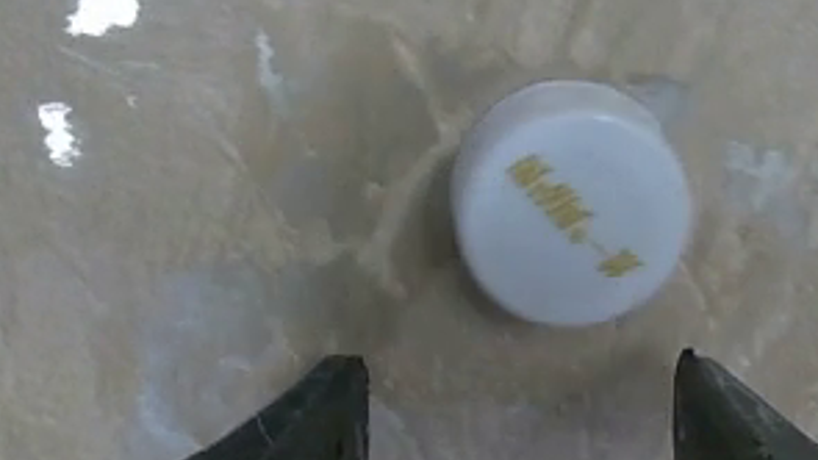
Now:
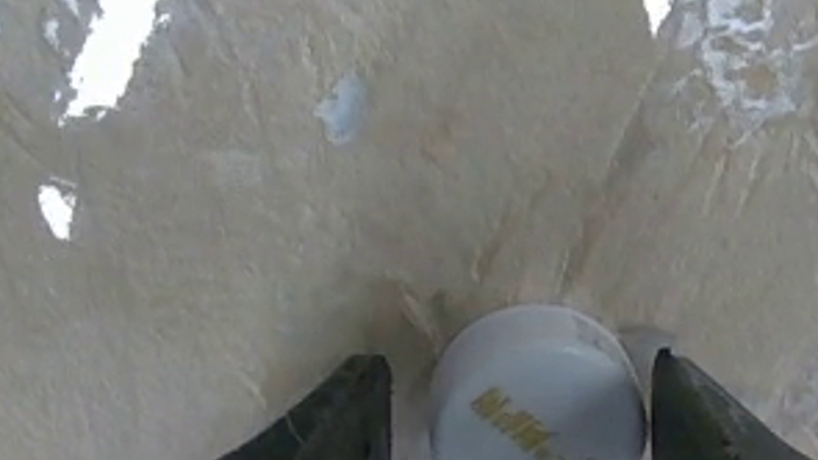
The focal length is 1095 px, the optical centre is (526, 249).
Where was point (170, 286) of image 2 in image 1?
[137, 34]
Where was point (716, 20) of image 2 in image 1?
out of view
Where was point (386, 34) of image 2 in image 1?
out of view
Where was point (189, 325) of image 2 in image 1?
[160, 79]
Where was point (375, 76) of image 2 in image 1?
out of view
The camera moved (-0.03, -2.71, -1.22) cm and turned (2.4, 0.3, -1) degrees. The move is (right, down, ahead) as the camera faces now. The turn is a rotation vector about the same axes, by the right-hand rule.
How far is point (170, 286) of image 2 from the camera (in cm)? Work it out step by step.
Same point in image 1: (137, 34)
Lens distortion: small
Corrected for the turn = (137, 34) rotated by (-2.4, -0.3, 1) degrees = (137, 74)
Parallax in y = 74 − 286 = -212 px
Pixels from centre = 74 − 249 = -175 px
Depth = (focal length × move down − pixels from centre × move ahead) / parallax = (1095 × (-2.71) − (-175) × (-1.22)) / (-212) = (-2967.45 − 213.5) / (-212) = -3180.95 / (-212) = 15.0 cm
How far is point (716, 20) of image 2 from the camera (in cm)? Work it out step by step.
Same point in image 1: out of view, so can't triangulate
Depth ≈ 14.2 cm
